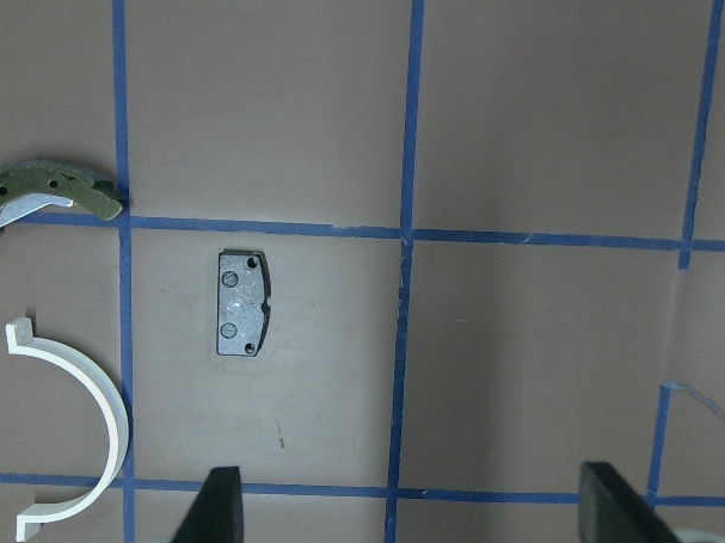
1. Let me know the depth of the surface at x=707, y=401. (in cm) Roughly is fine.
50 cm
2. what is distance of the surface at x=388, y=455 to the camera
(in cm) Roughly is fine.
50 cm
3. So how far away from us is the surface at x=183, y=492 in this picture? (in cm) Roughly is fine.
51 cm
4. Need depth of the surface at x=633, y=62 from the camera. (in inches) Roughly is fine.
18 in
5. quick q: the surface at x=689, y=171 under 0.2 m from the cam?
no
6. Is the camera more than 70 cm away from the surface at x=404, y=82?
no
